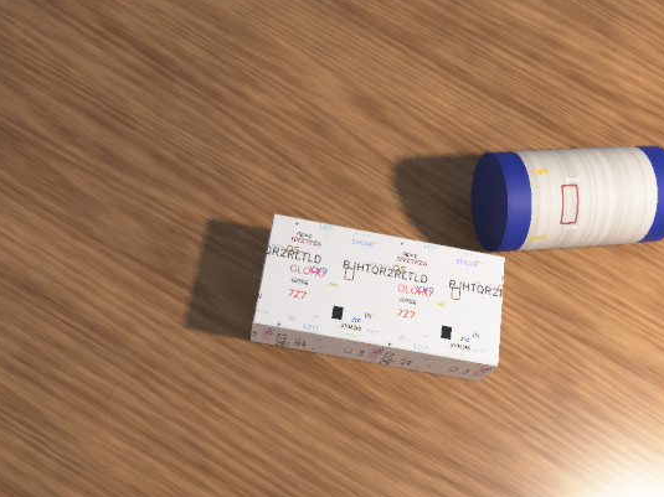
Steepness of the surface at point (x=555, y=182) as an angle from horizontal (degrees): 8°
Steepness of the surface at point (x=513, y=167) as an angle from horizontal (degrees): 14°
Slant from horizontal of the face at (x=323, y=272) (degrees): 0°
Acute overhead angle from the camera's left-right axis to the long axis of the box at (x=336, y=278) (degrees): 8°
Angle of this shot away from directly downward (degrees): 25°
